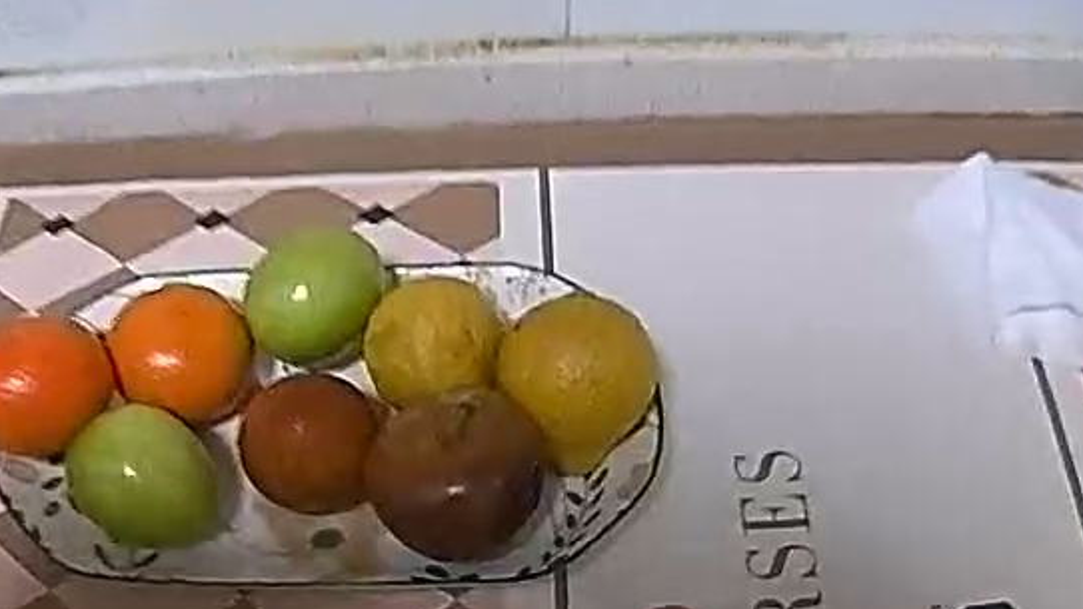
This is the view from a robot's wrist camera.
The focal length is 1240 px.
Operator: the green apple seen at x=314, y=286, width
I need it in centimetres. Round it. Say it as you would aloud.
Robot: Five centimetres.
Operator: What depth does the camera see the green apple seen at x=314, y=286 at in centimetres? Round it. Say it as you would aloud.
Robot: Forty-nine centimetres.
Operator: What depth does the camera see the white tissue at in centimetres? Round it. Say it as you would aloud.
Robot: Fifty-four centimetres.
